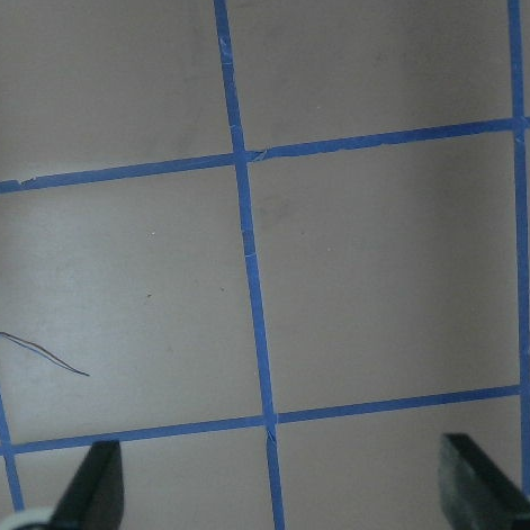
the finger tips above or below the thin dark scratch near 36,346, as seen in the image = below
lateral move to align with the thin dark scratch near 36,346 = left 0.194 m
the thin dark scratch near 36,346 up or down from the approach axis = down
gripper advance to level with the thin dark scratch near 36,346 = 0.305 m
